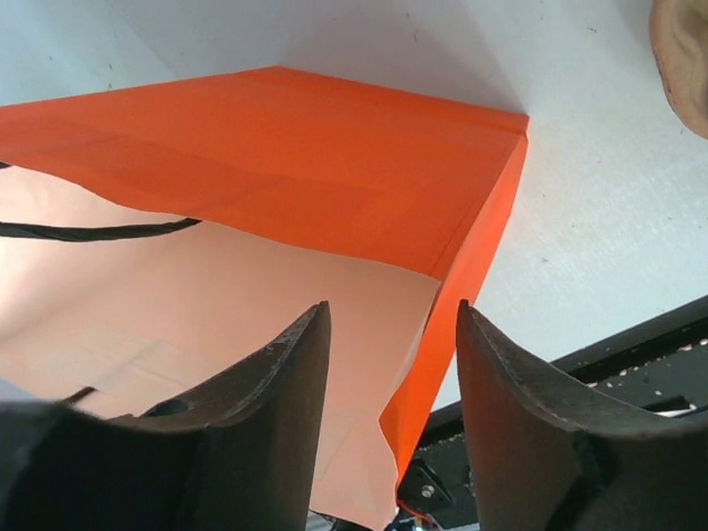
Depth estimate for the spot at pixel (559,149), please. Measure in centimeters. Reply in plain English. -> Measured from the camera, the spot at pixel (559,149) is 33.6 centimeters away.
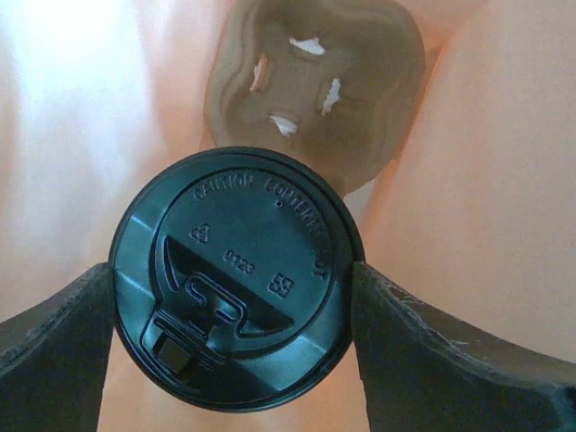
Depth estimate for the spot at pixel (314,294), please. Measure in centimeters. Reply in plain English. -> Measured from the camera, the spot at pixel (314,294) is 13.7 centimeters away.
